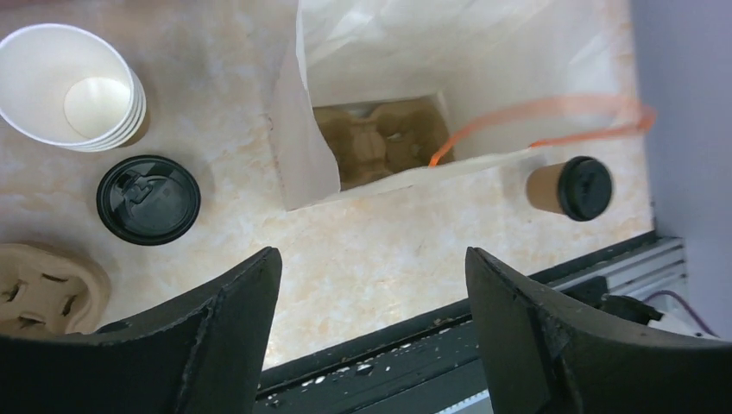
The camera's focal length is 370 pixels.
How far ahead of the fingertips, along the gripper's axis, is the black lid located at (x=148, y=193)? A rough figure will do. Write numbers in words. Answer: Eighteen centimetres.
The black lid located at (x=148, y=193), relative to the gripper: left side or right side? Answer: Left.
